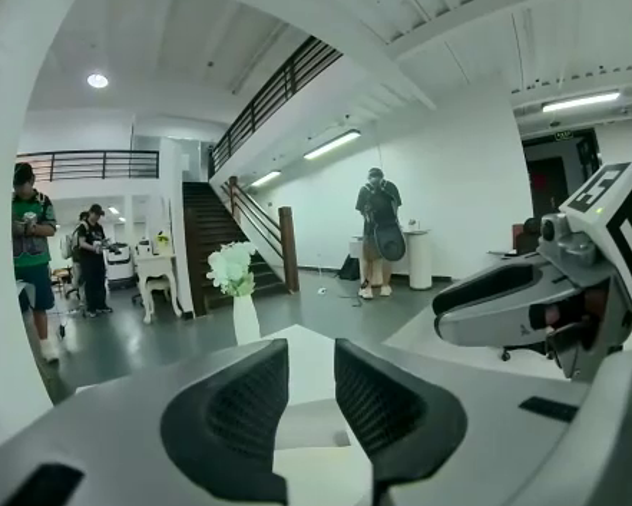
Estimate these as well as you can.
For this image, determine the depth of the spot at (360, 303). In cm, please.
252.1 centimetres.
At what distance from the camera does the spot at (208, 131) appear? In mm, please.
5688 millimetres.
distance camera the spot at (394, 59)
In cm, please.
150.5 centimetres.
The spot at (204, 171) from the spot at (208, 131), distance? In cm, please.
132.0 centimetres.
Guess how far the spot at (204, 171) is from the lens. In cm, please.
586.3 centimetres.
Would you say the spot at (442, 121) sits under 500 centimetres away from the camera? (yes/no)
Yes.
